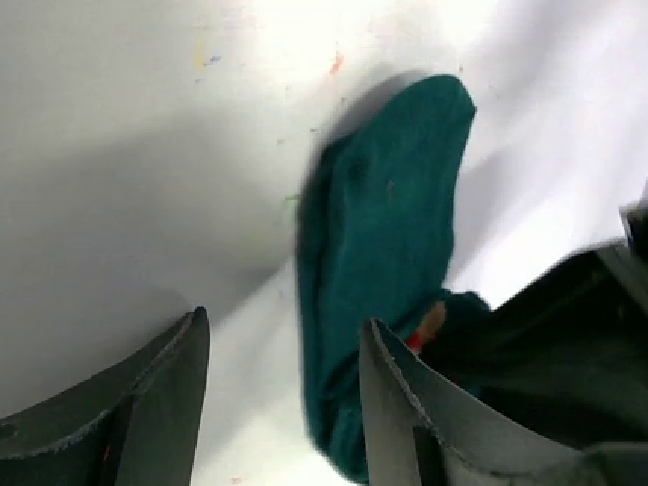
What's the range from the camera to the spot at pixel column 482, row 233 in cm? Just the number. 29.1
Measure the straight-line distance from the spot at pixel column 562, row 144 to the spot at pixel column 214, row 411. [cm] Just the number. 26.1
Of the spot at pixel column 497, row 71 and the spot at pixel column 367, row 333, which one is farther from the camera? spot at pixel column 497, row 71
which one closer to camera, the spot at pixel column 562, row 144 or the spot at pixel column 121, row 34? spot at pixel column 121, row 34
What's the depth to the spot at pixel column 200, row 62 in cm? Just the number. 12.5
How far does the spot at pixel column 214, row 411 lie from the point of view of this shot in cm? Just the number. 17.0
